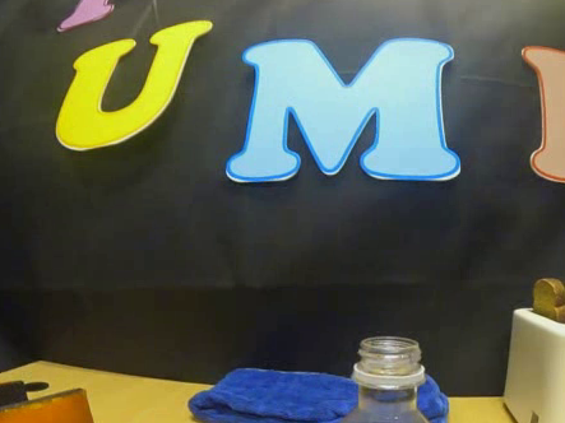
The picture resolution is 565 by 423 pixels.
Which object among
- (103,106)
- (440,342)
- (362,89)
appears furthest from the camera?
(103,106)

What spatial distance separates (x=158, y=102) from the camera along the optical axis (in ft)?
2.252

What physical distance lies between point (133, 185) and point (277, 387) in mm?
452

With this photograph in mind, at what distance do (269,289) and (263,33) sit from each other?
525mm

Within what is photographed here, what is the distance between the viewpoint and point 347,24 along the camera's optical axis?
2.202 ft

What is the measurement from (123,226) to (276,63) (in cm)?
40.1

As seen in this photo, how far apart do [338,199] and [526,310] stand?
1.047ft

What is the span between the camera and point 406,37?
64.3 centimetres

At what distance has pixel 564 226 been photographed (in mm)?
517

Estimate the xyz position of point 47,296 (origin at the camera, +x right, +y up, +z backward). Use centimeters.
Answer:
(-48.1, -14.7, -70.0)

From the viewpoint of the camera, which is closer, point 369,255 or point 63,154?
point 369,255

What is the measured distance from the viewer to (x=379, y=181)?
58.7cm

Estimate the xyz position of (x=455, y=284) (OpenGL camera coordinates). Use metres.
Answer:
(0.249, -0.115, -0.537)

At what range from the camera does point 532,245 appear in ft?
1.714

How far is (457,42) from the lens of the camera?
0.623 metres

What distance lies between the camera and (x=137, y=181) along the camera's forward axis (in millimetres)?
681

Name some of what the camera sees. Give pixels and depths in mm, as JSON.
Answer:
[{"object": "folded blue towel", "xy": [277, 400], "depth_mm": 446}]

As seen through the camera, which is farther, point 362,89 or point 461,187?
point 362,89
